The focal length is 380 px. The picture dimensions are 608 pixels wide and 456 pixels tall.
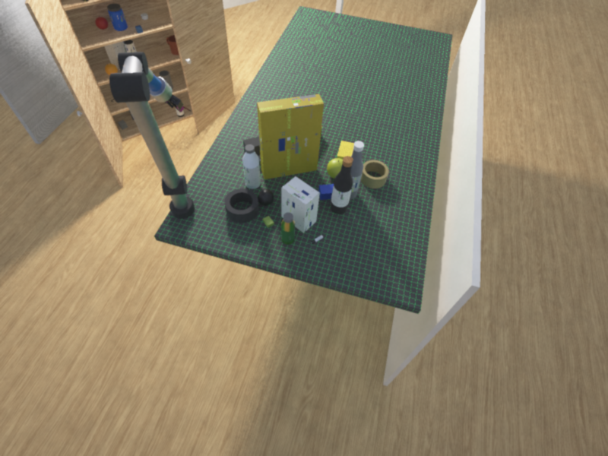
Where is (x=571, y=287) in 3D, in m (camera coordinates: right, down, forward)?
(1.467, 0.327, 2.085)

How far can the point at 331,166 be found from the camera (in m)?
1.35

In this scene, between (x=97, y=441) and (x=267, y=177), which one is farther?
(x=97, y=441)

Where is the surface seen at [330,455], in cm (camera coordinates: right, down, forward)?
(11.2, 94.1, 157.4)

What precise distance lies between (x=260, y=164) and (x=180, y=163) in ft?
4.11

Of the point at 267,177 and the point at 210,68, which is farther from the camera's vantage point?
the point at 210,68

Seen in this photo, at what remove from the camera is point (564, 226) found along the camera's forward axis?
7.650ft

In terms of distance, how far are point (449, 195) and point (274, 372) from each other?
1.09 metres

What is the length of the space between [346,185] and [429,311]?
0.51 meters

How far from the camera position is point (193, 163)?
249.4 cm

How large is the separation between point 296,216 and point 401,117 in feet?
2.43

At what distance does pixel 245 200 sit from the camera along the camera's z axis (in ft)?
4.31

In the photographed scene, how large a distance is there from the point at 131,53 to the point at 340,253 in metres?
0.83

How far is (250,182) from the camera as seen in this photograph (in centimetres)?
132.7

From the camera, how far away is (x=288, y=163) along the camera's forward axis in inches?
53.20

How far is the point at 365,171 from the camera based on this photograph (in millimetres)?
1421

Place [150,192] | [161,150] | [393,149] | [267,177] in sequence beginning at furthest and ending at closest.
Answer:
1. [150,192]
2. [393,149]
3. [267,177]
4. [161,150]

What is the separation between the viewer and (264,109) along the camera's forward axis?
1152 mm

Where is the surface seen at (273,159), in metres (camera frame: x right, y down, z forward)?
(-0.104, -0.237, 1.314)

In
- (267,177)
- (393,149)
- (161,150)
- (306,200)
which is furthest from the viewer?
(393,149)

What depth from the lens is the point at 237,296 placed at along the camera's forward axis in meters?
1.97

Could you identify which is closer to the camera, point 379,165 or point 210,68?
point 379,165

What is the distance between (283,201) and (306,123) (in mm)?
262
